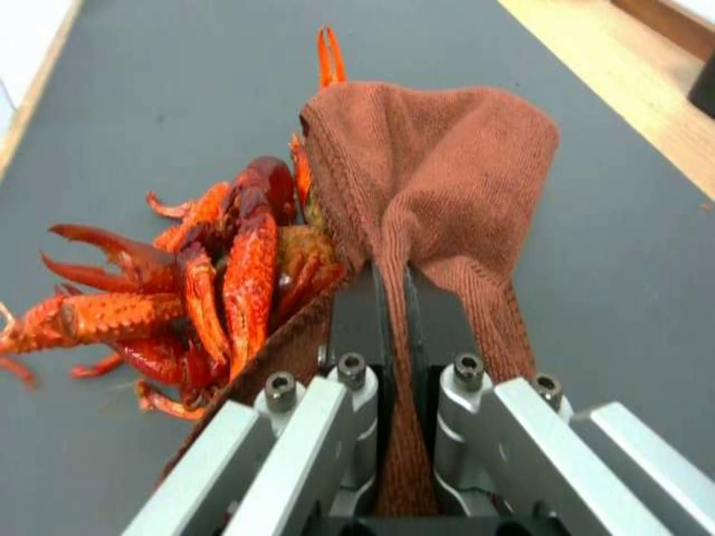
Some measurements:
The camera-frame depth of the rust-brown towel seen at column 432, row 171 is 6.5 in.
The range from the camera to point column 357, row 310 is 4.2 in.
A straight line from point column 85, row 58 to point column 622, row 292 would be 14.6 in long.
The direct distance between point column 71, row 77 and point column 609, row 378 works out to 14.0 in.
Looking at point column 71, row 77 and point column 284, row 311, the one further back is point column 71, row 77.
